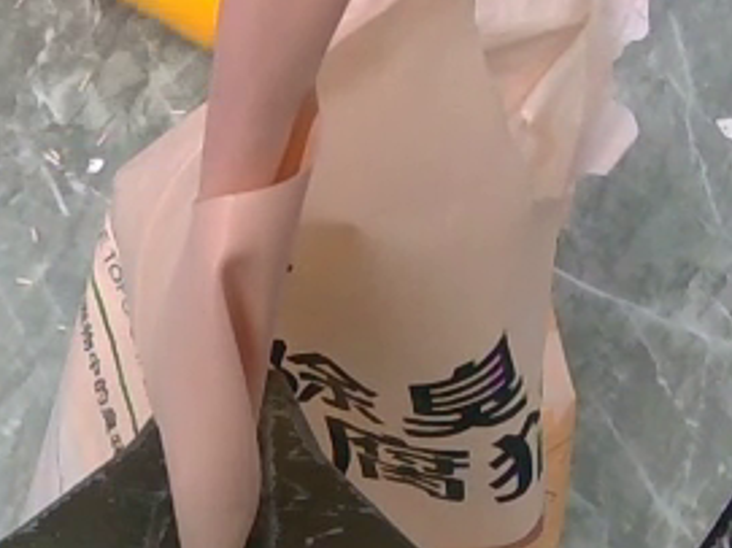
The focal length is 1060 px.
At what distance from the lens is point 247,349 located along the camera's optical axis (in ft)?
0.304

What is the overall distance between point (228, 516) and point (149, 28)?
0.366 metres

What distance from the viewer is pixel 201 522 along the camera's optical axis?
3.52 inches

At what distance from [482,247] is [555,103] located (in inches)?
2.65

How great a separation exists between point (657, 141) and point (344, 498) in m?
0.343

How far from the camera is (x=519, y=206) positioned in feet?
0.501

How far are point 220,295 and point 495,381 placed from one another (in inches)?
3.39

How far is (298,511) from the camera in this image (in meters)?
0.093

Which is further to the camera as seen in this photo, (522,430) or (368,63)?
(522,430)

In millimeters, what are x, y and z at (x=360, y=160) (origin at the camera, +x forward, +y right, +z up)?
(137, -1, 15)

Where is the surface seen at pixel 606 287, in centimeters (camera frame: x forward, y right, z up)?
(39.0, 8.6, -0.5)

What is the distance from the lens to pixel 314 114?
84mm

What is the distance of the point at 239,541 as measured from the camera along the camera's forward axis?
0.087 metres

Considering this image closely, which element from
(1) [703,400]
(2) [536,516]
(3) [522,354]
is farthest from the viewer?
(1) [703,400]

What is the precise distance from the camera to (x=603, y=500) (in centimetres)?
36.1

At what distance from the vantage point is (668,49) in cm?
43.0

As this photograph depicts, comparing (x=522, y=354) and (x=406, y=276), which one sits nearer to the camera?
(x=406, y=276)

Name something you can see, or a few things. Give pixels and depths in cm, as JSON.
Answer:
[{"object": "paper bag", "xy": [409, 336], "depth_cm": 15.4}]
